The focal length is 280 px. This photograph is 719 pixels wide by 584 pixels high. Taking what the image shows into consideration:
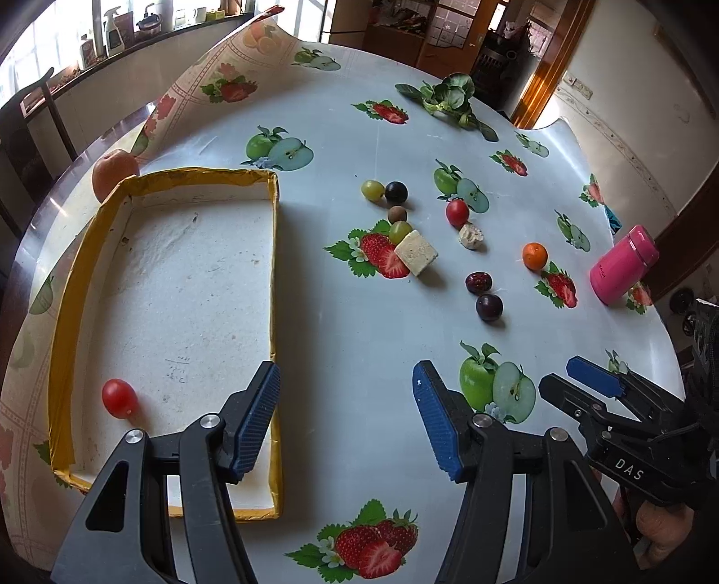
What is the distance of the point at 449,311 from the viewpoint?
0.828ft

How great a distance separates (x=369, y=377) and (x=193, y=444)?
0.161m

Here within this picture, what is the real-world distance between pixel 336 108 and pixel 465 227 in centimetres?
26.1

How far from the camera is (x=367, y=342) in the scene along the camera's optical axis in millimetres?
225

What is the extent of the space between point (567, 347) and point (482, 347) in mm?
134

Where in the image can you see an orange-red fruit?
[115,173]

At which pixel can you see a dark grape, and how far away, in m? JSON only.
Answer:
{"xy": [396, 192], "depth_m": 0.301}

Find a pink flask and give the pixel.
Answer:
[623,265]

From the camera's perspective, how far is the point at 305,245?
264 mm

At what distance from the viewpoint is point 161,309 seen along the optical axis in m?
0.204

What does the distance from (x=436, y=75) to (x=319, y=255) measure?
241.2 centimetres

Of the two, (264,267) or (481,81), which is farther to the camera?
(481,81)

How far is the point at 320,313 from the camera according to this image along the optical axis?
232 millimetres

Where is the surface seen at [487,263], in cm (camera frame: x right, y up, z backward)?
(16.6, 3.7, -29.5)

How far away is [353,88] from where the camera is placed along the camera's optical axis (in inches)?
14.90

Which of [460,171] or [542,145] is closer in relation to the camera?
[460,171]

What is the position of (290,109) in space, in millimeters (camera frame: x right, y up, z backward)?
(-82, 277, -342)

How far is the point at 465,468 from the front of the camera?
0.198 feet

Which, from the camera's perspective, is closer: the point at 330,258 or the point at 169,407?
the point at 169,407

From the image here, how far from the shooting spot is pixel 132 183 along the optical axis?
215mm

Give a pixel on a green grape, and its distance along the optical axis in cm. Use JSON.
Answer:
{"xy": [372, 190], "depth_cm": 29.6}

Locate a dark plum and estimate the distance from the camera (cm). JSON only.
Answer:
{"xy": [489, 307], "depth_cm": 24.0}

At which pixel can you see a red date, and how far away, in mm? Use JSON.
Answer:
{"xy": [479, 283], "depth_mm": 258}
